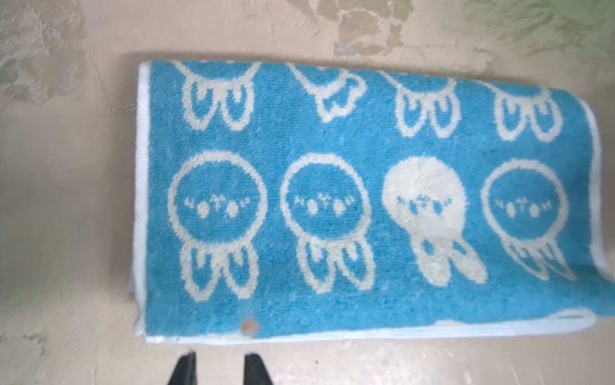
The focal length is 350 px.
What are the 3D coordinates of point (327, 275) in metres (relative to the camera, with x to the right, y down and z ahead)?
(0.007, 0.037, 0.185)

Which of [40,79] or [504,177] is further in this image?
[504,177]

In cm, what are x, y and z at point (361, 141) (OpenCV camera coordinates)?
(2.8, -2.8, 20.7)

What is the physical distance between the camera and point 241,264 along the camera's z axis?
172 mm

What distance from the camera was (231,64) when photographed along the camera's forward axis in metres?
0.177

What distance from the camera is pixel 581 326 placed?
23.0 centimetres

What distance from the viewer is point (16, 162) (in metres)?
0.154

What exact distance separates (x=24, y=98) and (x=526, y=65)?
1.063 ft

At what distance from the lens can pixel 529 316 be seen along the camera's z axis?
0.706ft

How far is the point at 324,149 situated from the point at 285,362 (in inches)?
4.27

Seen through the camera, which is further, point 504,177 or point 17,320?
point 504,177

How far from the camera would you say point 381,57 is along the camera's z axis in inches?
9.28

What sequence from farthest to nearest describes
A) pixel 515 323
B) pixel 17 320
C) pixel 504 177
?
pixel 504 177
pixel 515 323
pixel 17 320

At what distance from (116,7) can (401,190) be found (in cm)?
19.5

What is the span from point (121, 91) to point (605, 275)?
292 millimetres

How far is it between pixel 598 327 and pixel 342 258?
0.564 ft

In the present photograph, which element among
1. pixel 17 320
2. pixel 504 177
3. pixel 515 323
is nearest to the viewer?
pixel 17 320

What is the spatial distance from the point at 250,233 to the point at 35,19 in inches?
6.68

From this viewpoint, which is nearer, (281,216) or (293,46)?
(281,216)

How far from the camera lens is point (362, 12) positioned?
0.233 m

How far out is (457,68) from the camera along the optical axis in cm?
25.4

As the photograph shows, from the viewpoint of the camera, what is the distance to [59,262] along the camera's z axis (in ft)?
0.525

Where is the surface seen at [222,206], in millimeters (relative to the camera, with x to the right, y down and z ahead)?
(-44, 6, 173)
